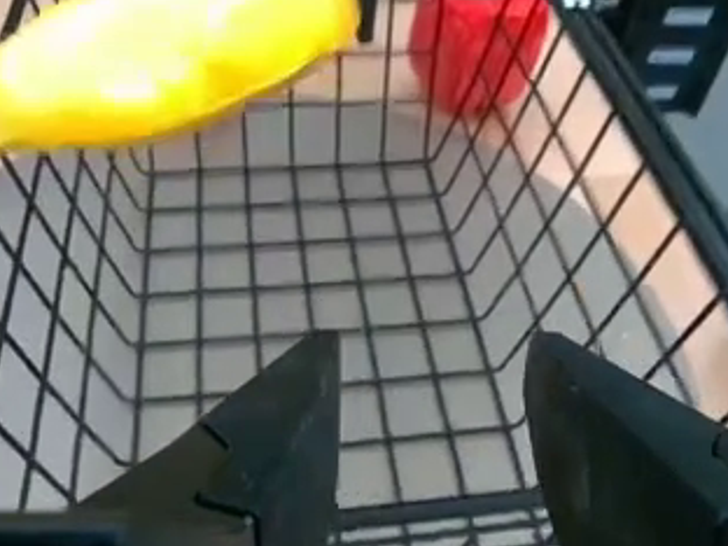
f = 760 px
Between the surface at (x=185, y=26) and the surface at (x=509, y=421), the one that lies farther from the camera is the surface at (x=509, y=421).
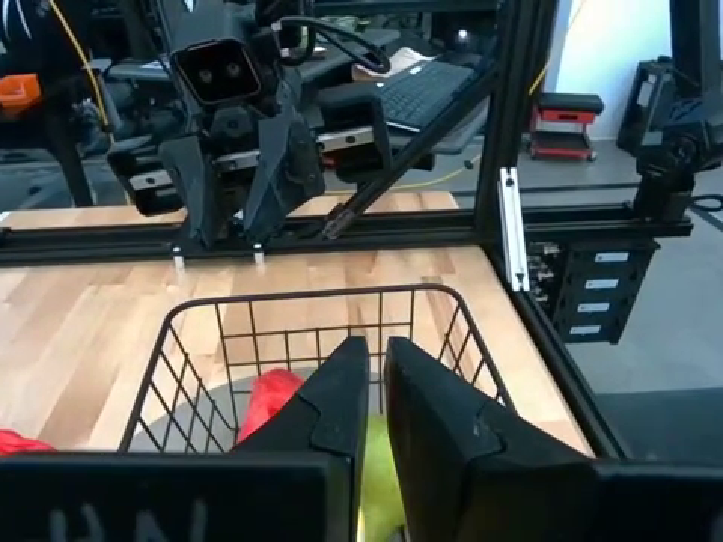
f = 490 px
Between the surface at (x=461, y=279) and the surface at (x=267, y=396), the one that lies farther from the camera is the surface at (x=461, y=279).
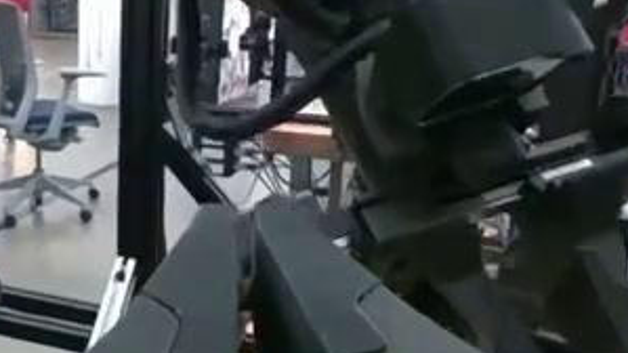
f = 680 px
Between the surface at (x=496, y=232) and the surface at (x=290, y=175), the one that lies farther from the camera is the surface at (x=290, y=175).
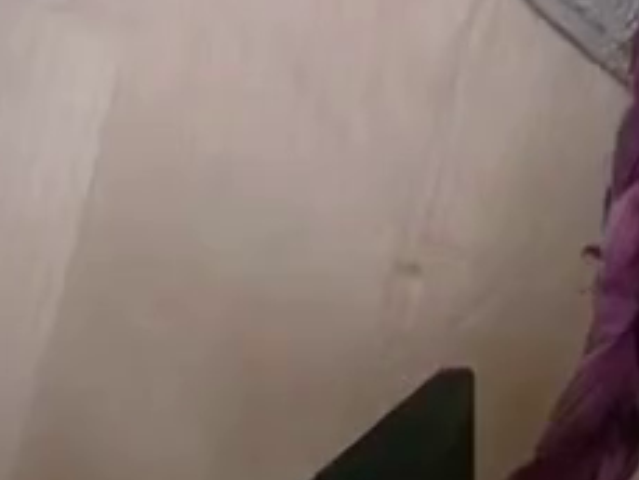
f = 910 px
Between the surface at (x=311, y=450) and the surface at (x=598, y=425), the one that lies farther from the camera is the surface at (x=311, y=450).
